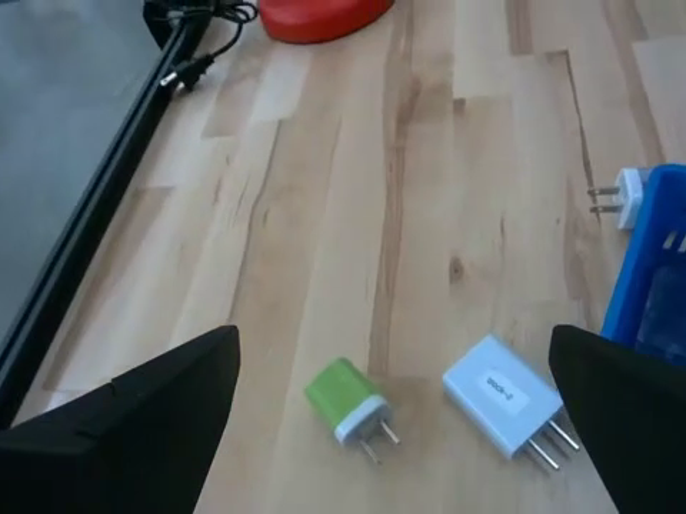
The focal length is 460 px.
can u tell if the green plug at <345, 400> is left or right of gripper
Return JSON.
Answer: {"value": "left"}
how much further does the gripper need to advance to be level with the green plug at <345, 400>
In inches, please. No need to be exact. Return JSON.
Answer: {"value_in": 4}
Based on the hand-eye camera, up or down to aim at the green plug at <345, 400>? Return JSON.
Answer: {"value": "down"}
